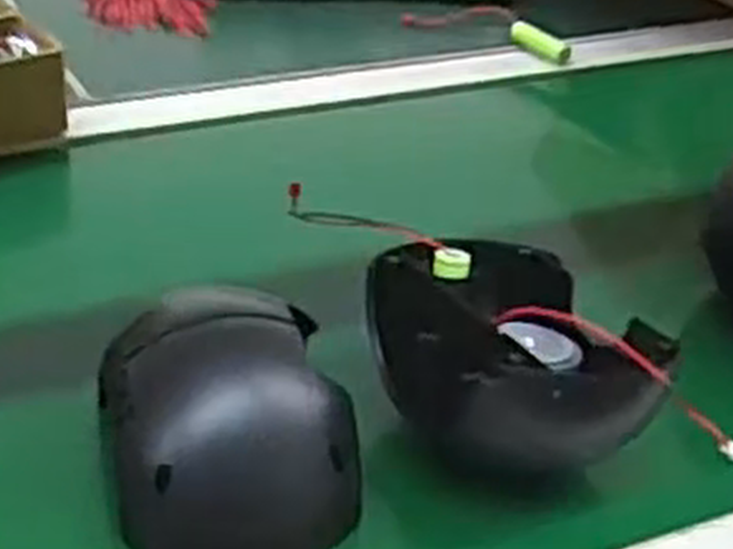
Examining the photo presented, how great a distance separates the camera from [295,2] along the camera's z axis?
0.99 metres

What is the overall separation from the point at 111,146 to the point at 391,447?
0.32 meters

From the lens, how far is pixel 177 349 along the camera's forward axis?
1.573ft

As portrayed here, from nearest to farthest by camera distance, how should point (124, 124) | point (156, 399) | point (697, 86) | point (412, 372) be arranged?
point (156, 399) → point (412, 372) → point (124, 124) → point (697, 86)

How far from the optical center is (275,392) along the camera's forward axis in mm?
480

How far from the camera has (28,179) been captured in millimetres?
736

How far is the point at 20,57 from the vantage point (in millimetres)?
714

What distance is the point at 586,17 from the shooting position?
1.20 m

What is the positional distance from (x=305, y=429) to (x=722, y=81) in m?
0.72

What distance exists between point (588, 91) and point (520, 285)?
674 millimetres

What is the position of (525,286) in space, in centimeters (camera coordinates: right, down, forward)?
(6.6, 0.5, 53.9)

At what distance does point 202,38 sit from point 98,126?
18.2 cm

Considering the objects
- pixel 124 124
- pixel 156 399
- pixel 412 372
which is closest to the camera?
pixel 156 399

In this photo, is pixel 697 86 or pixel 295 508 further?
pixel 697 86

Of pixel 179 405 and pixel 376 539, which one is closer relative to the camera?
pixel 179 405

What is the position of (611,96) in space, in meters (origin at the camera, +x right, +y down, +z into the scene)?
(0.220, -0.160, 1.165)

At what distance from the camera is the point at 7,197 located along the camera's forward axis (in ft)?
2.37

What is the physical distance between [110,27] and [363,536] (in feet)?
1.68

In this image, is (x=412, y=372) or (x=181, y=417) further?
(x=412, y=372)

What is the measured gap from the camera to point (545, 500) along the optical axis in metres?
0.56

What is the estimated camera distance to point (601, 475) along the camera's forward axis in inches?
22.06

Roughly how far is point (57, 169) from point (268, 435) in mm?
338

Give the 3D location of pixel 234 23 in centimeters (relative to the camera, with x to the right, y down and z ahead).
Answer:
(-9.8, -18.6, 94.4)
